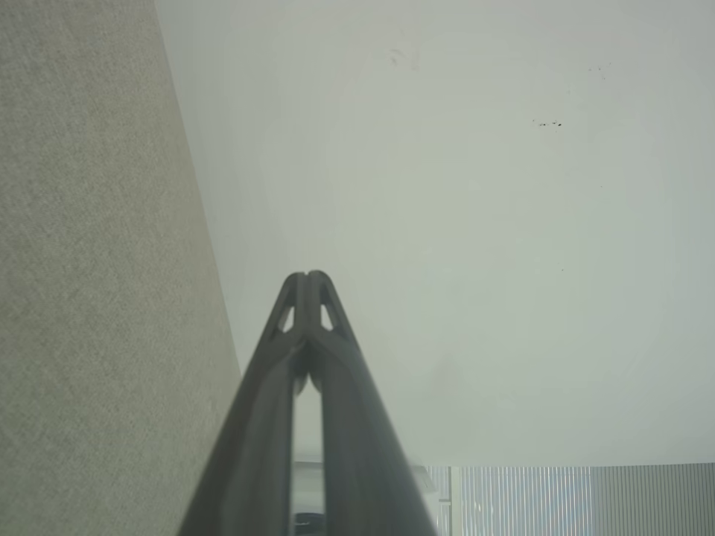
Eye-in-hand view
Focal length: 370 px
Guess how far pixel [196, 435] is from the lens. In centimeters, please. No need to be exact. 33 centimeters.
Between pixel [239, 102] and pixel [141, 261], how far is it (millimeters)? 377 millimeters.
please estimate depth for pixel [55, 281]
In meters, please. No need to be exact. 0.16 meters.
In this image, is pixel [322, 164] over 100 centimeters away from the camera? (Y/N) N.
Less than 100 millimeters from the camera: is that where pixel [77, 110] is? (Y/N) N.
